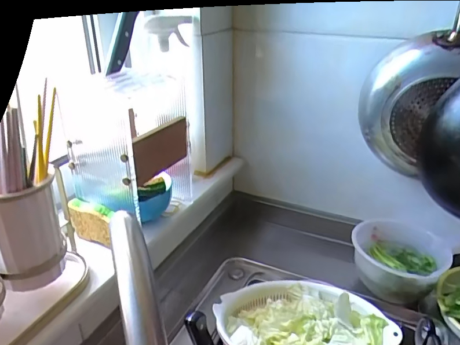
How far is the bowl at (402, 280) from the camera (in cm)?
68.7
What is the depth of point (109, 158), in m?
0.54
